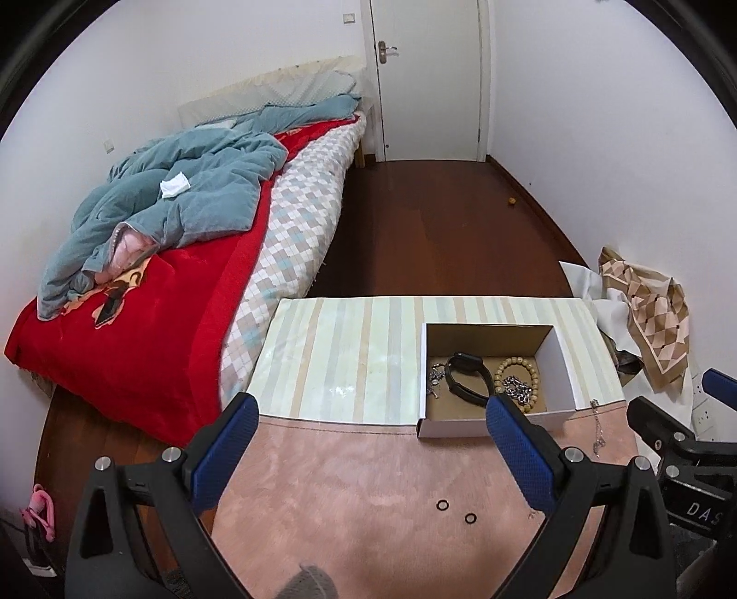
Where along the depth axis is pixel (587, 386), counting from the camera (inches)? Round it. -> 12 inches
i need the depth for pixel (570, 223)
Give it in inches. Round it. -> 44 inches
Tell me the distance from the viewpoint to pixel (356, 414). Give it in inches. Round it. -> 13 inches
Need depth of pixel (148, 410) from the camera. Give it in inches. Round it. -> 15 inches
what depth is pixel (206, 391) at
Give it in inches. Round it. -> 13 inches
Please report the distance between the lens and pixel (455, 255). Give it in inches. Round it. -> 49 inches
